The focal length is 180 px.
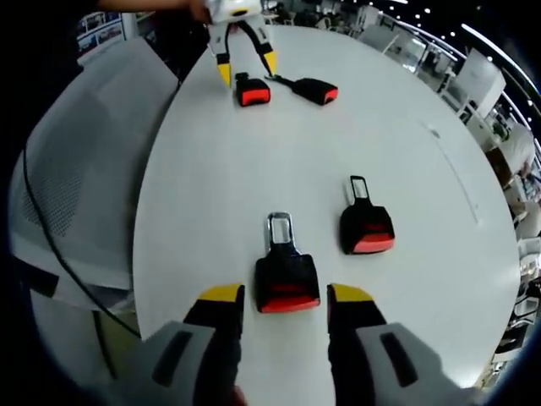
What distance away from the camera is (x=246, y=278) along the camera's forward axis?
0.486ft

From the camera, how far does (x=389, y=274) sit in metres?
0.153

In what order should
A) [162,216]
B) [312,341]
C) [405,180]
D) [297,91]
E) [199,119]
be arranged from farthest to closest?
[297,91] → [199,119] → [405,180] → [162,216] → [312,341]

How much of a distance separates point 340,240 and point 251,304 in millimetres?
104

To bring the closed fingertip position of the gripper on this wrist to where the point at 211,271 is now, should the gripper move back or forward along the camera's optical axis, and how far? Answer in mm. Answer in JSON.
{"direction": "forward", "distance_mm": 23}

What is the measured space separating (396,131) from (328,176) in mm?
211

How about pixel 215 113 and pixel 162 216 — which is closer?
pixel 162 216

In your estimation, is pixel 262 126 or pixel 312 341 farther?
pixel 262 126

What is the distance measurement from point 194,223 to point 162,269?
5.9cm

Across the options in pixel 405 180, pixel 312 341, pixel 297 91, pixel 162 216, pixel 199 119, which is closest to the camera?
pixel 312 341

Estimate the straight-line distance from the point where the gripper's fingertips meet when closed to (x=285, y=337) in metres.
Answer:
0.053

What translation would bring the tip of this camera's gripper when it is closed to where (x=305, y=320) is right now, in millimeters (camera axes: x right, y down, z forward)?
(22, 39, 9)

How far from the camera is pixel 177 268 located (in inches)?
5.76

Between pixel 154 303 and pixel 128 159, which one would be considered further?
pixel 128 159

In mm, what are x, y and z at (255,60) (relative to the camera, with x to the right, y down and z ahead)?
(-59, -407, 372)

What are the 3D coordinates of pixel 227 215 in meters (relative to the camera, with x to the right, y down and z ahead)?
(-0.049, 0.008, 0.174)

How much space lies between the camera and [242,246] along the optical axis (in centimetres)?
16.1

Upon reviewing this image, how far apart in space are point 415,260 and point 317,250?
130 mm

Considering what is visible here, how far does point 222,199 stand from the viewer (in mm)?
181

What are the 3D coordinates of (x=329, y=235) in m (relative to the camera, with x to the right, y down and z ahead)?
(0.052, 0.028, 0.170)

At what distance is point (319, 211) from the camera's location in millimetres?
181

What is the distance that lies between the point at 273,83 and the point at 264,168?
0.229m

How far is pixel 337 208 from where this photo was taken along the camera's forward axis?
18.4 centimetres

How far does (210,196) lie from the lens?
18.1 cm

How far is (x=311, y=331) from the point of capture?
0.423ft

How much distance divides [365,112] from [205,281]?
369 mm

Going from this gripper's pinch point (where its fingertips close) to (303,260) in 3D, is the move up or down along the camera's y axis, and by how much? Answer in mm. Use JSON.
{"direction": "up", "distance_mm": 20}
